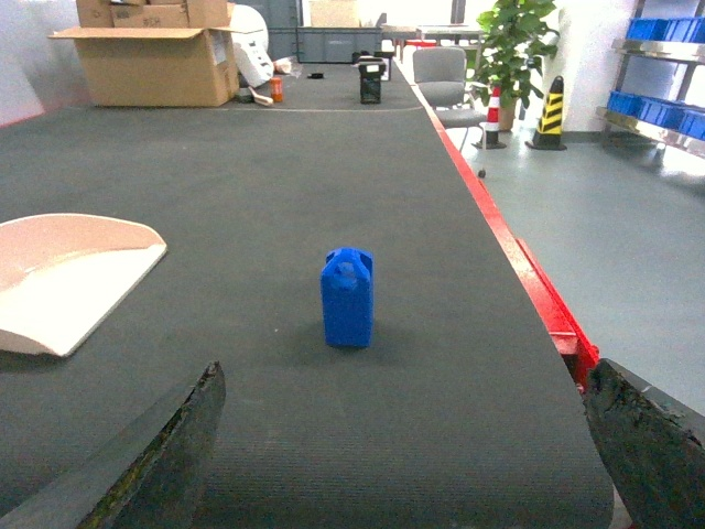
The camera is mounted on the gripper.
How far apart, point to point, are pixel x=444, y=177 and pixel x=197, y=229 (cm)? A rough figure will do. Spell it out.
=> Fifty centimetres.
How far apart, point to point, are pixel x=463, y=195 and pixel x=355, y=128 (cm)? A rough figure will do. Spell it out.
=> Fifty-eight centimetres.
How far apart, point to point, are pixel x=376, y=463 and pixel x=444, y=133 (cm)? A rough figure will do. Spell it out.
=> One hundred seven centimetres.
